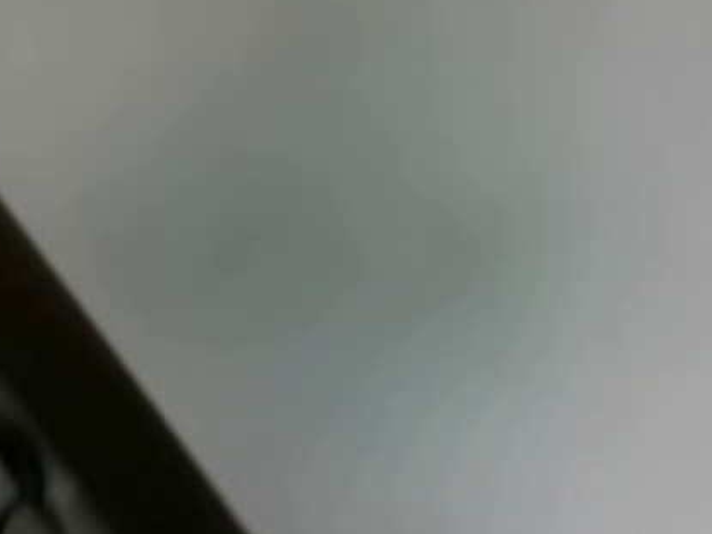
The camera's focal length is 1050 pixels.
Q1. depth of the spot at (692, 131)
A1. 0.355 meters.

Q2. Give the 3D distance separating the spot at (692, 131) and the spot at (635, 201).
A2. 0.032 meters.

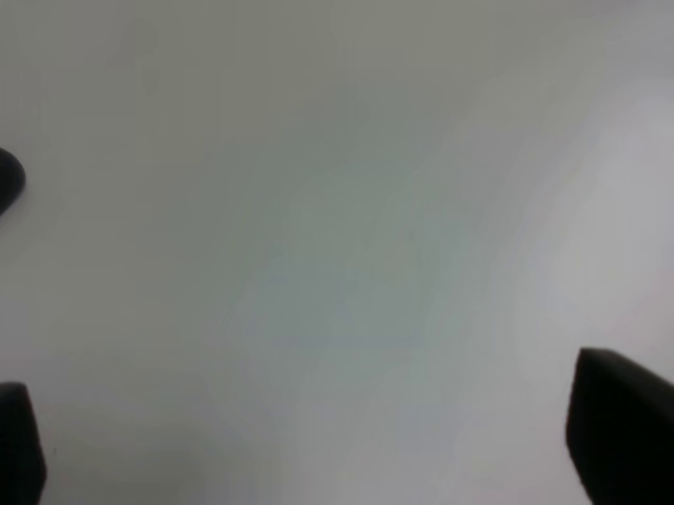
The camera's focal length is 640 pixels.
Q3. depth of the spot at (454, 255)
A3. 0.434 meters.

Q4. Give the 3D distance separating the spot at (22, 128) and the spot at (315, 147).
A4. 0.219 meters.

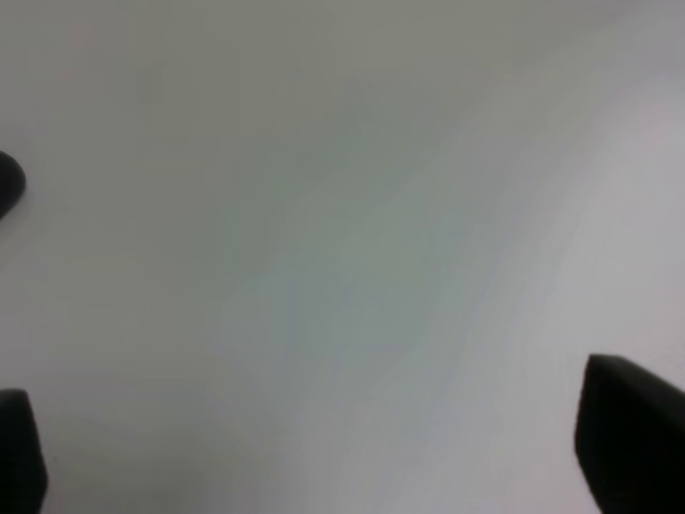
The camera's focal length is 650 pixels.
Q5. depth of the spot at (657, 278)
A5. 0.429 meters.

Q6. Give the 3D distance separating the spot at (325, 86) and the spot at (383, 172).
A6. 0.098 meters.

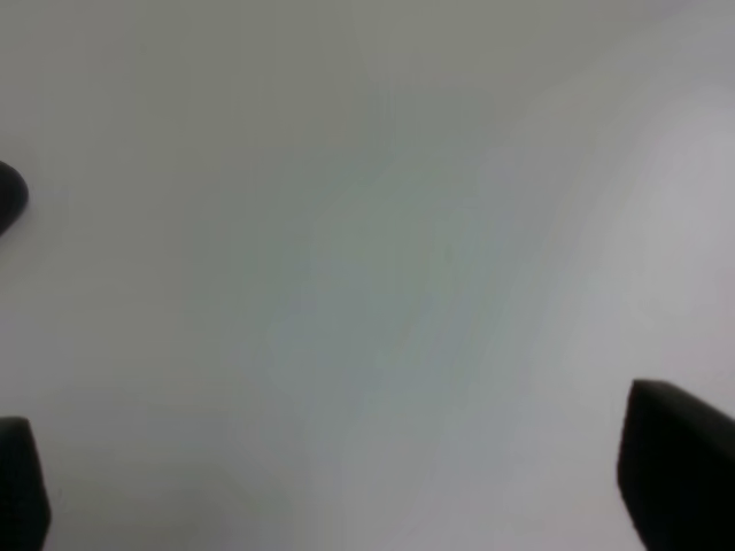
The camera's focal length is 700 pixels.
Q7. depth of the spot at (316, 452)
A7. 0.373 meters.

Q8. Give the 3D distance separating the spot at (547, 101) and the spot at (316, 452).
A8. 0.309 meters.

